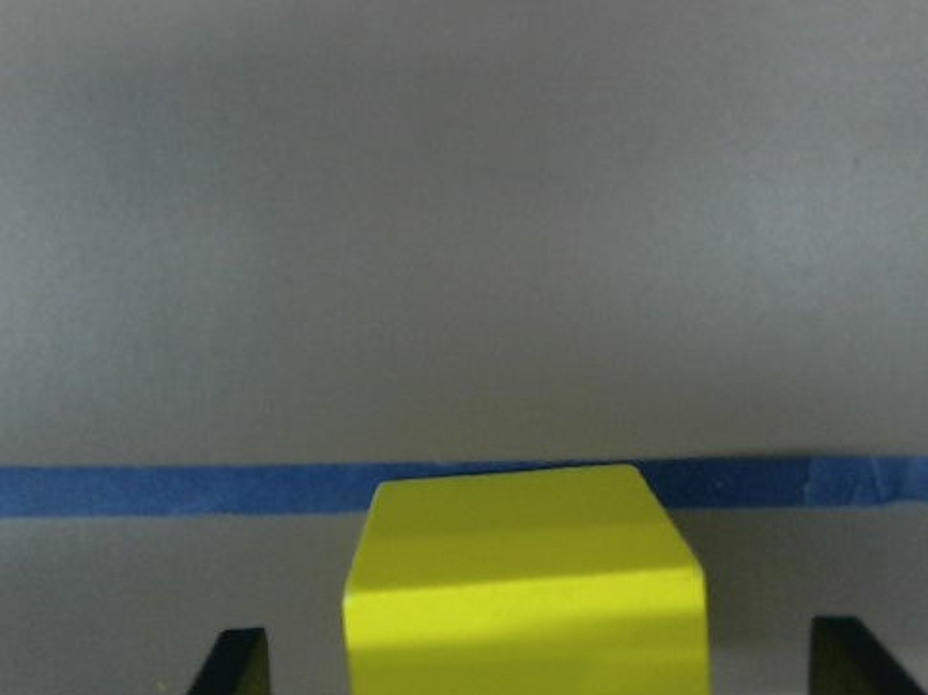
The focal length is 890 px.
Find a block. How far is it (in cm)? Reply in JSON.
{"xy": [525, 609], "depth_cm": 11.8}
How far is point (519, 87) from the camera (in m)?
0.16
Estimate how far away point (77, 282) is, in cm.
16.8
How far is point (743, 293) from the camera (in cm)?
16.8
